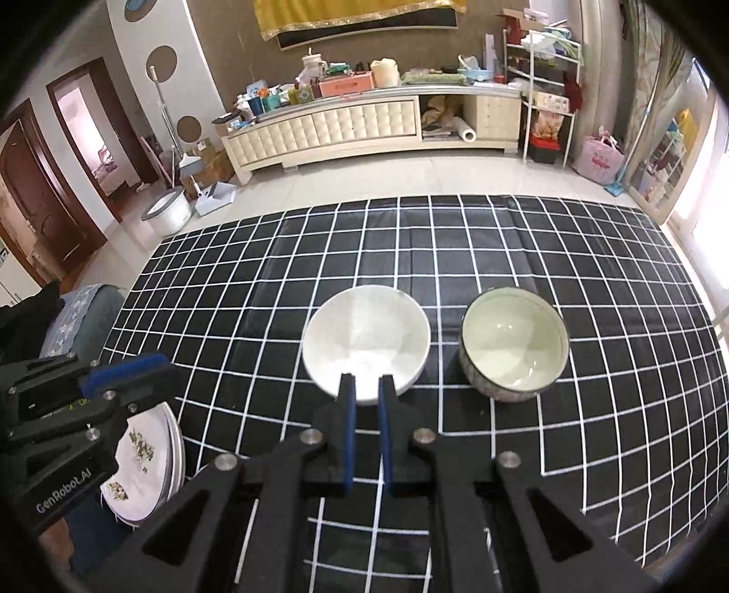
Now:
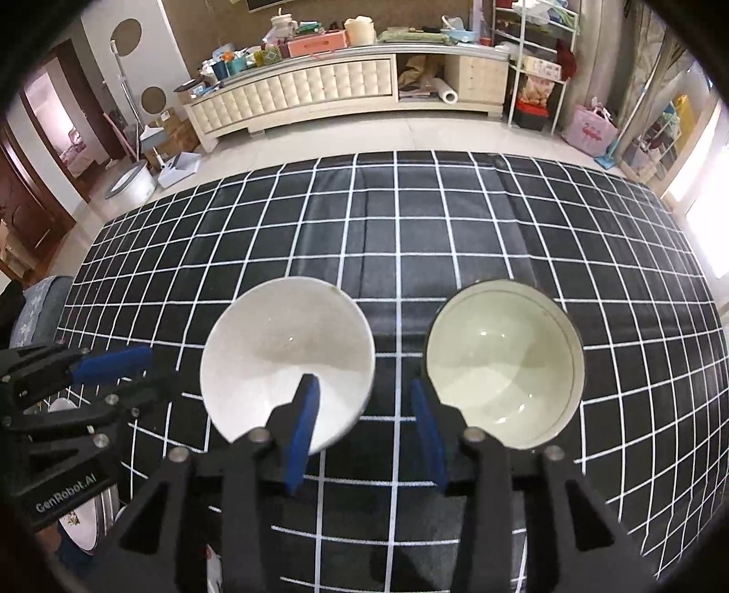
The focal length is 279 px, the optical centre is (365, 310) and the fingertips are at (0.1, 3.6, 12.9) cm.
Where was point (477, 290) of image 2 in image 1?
[492, 294]
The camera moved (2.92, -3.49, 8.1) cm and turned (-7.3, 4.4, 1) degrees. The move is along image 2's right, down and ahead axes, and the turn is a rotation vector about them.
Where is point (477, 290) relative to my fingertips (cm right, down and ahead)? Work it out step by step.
In image 1: (492, 294)
Lens distortion: small
Corrected for the turn = (492, 294) rotated by (7.3, -4.4, -1) degrees = (468, 257)
Parallax in y = 257 - 290 = -33 px
Pixels from centre = 257 - 310 = -53 px
Depth = (focal length * move down - pixels from centre * move ahead) / parallax = (279 * (-3.49) - (-53) * 8.1) / (-33) = (-973.71 - (-429.3)) / (-33) = -544.41 / (-33) = 16.5 cm
Right of the camera ~ 7.0 cm
Down from the camera ~ -1.2 cm
From the fingertips = (right, down, depth) - fingertips = (7.0, -1.2, 16.5) - (0.1, 3.6, 12.9) = (6.9, -4.8, 3.6) cm
Would the fingertips close on that exact spot? no
